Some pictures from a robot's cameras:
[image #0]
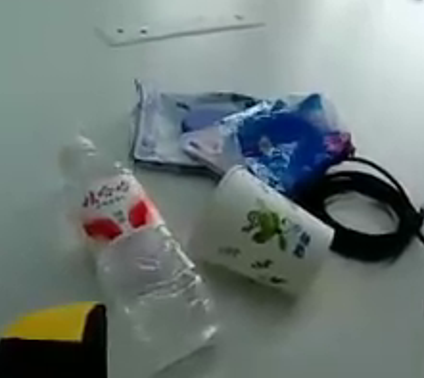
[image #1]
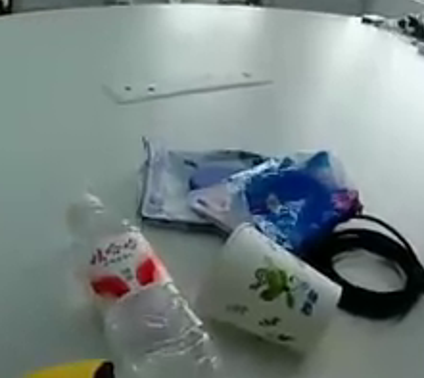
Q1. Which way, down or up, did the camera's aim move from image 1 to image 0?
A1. down

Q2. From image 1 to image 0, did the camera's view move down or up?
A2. down

